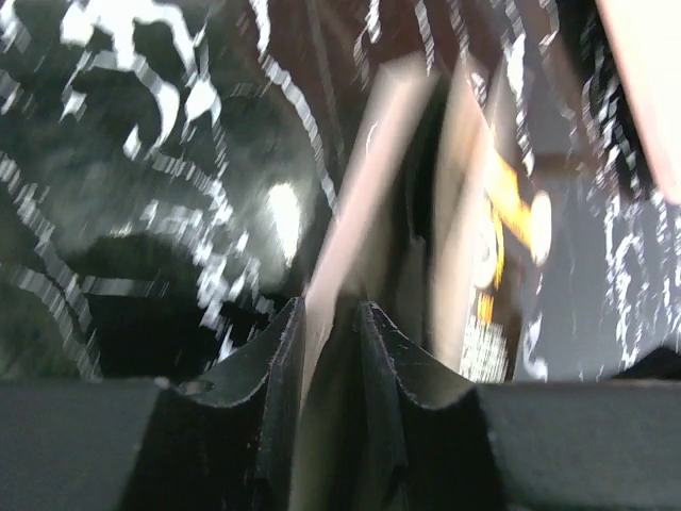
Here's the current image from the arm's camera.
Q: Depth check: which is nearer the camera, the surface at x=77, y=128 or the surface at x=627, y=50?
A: surface at x=77, y=128
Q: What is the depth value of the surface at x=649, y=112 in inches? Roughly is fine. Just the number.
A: 11
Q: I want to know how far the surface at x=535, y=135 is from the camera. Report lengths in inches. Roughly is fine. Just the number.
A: 9
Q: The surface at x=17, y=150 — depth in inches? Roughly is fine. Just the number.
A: 4
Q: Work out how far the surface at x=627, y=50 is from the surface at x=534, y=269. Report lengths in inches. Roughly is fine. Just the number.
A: 6
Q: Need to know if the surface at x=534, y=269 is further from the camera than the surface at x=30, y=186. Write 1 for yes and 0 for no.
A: 1
